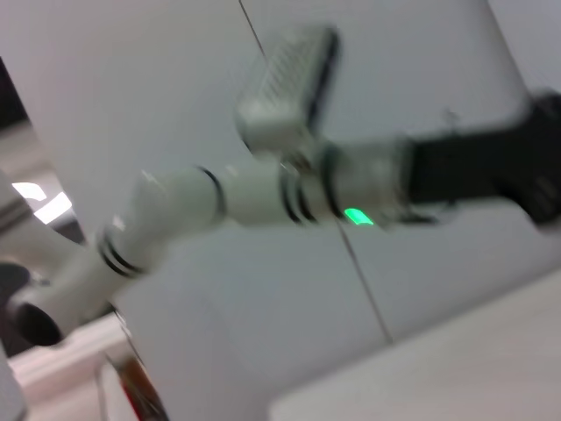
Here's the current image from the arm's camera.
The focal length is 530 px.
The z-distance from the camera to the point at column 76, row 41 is 92.4cm.
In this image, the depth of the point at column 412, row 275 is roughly 89.1cm.
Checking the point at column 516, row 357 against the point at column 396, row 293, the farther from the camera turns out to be the point at column 396, row 293.
